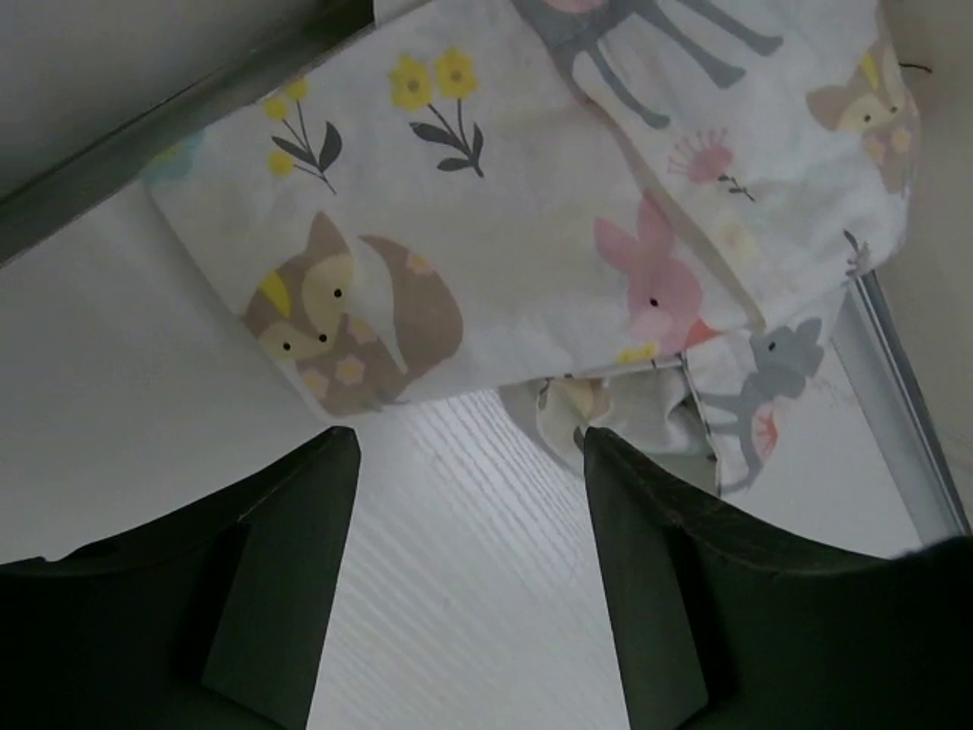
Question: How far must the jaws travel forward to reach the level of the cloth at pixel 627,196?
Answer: 3.2 in

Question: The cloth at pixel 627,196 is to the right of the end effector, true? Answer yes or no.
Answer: Yes

